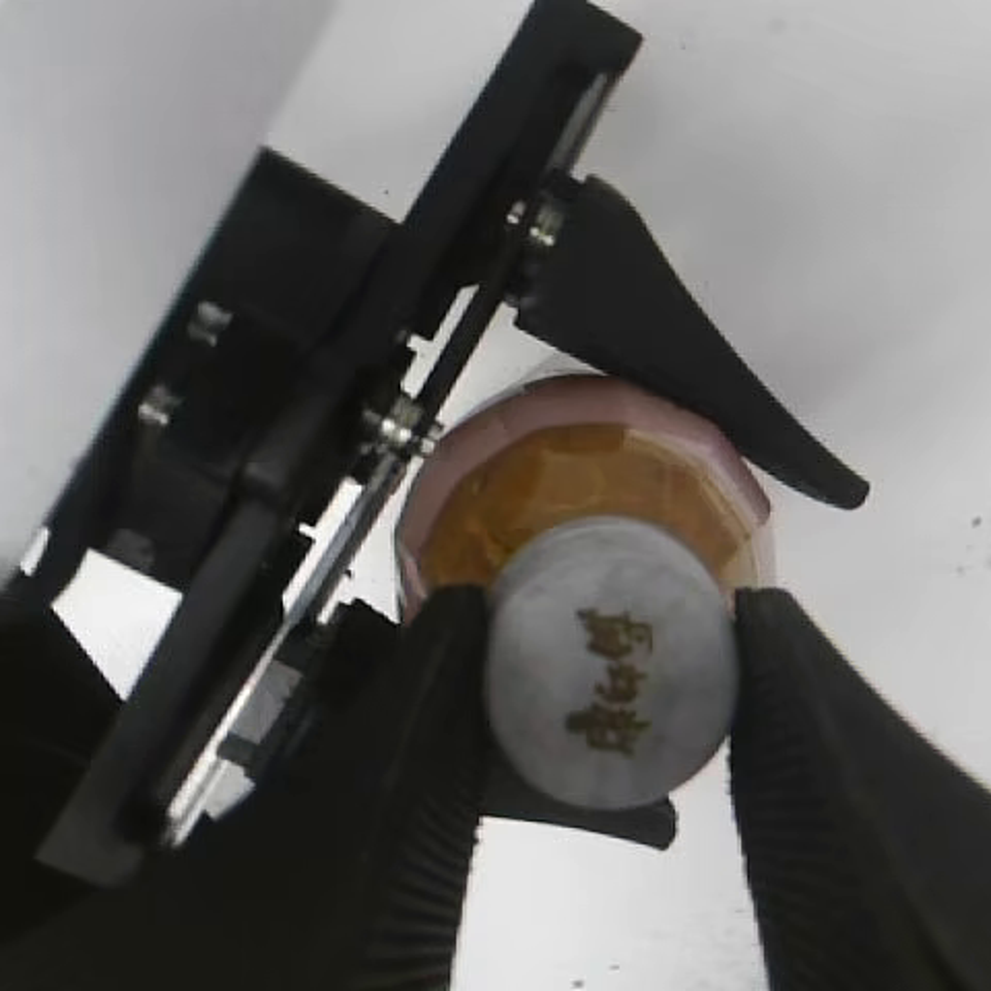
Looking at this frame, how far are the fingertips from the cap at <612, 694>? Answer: About 0.7 inches
